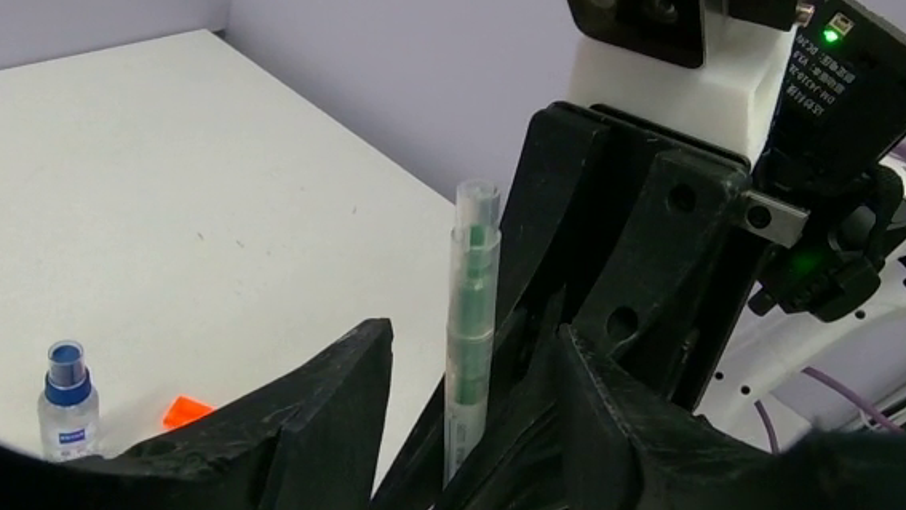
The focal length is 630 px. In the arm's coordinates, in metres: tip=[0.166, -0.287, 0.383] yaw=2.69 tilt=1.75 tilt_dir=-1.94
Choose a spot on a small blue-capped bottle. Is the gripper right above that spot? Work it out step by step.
Small blue-capped bottle: at (67, 406)
Spot straight below the gripper: (437, 392)
Error right in the picture ≈ -0.150 m
Error up in the picture ≈ 0.126 m, after correcting for the viewing angle (in raw pixels, the point is below the landing spot)
Picture right, in the arm's axes = (cos(yaw), sin(yaw)) = (cos(2.69), sin(2.69)) = (-0.900, 0.436)
Picture up, in the arm's axes = (-sin(yaw), cos(yaw)) = (-0.436, -0.900)
Move = error right × picture right + error up × picture up = -0.150 × (-0.900, 0.436) + 0.126 × (-0.436, -0.900) = (0.080, -0.179) m
New position = tip + move = (0.166, -0.287) + (0.080, -0.179) = (0.246, -0.466) m
Length of the move = √(0.080² + (-0.179)²) = 0.196 m
Lined up (within 0.02 m)? 0.196 ≥ 0.02, so no
